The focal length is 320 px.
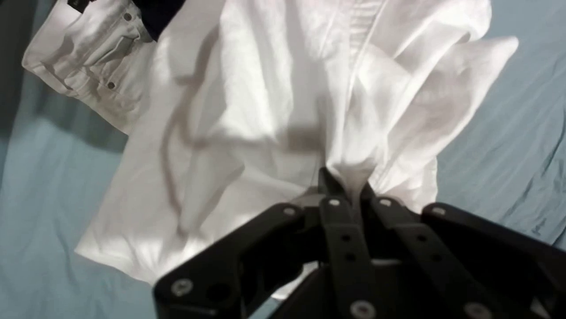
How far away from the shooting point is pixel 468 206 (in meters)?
0.901

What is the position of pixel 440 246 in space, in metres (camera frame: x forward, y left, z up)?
(0.094, -0.045, -0.025)

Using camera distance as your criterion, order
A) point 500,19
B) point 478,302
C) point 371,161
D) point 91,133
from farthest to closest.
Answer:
1. point 500,19
2. point 91,133
3. point 371,161
4. point 478,302

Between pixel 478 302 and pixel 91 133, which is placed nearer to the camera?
pixel 478 302

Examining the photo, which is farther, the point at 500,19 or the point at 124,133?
the point at 500,19

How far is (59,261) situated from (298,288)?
0.665m

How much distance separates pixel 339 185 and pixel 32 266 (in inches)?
26.04

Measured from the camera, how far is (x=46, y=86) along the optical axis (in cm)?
47.7

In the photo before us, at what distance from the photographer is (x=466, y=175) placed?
2.785 ft

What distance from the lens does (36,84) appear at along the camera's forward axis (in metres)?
0.472

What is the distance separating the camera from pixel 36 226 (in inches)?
21.73

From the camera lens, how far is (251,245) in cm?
10.1

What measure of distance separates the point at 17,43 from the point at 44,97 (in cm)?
7.7

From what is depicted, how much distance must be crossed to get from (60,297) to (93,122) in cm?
35.6

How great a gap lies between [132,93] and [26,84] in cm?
14.0

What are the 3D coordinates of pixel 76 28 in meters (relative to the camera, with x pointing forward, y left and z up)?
(0.424, 0.272, 0.173)

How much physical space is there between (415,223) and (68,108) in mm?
553

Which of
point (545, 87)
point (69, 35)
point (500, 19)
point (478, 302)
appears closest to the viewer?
point (478, 302)

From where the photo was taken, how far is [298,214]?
4.76 inches

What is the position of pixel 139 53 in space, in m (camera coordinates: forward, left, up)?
(0.488, 0.218, 0.161)

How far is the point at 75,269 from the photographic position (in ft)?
1.982

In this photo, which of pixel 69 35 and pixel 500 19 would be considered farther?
pixel 500 19

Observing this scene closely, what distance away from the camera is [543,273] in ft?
0.301
